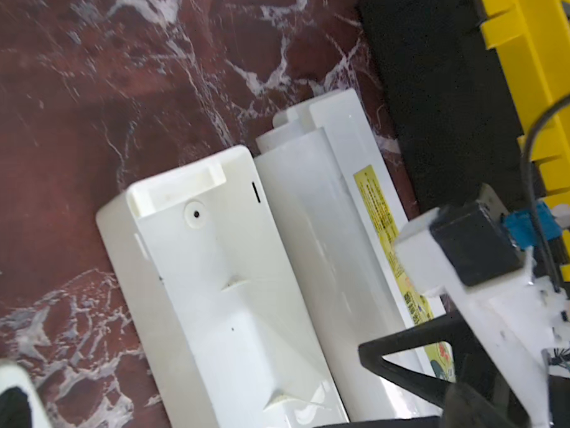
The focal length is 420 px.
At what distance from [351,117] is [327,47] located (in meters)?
0.10

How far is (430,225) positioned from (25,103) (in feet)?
0.79

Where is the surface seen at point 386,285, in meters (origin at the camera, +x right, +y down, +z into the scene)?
(0.084, 0.056, 0.385)

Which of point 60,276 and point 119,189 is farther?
point 119,189

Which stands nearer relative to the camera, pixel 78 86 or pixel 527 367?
pixel 527 367

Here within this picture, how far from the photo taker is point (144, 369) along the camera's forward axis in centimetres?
26.9

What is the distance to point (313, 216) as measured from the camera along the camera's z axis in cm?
33.1

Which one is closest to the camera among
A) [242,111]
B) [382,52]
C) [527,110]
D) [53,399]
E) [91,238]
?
[53,399]

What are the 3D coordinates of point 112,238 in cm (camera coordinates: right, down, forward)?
(-10.5, 1.4, 24.4)

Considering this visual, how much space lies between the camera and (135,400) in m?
0.26

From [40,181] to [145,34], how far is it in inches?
5.33

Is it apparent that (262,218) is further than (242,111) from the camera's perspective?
No

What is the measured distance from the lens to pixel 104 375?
25.2 cm

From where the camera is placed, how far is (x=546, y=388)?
209 millimetres

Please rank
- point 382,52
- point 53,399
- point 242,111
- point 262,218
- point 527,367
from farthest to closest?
point 382,52
point 242,111
point 262,218
point 53,399
point 527,367

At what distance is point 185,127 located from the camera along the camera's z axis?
316 mm

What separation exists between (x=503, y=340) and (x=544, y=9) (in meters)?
0.31

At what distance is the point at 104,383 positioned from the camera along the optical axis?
0.825 ft

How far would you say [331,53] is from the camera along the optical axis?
1.489 ft

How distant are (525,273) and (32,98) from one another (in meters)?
0.28

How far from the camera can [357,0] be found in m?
0.51

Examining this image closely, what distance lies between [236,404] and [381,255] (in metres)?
0.17

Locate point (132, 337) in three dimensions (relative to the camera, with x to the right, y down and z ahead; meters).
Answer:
(-0.099, 0.073, 0.266)
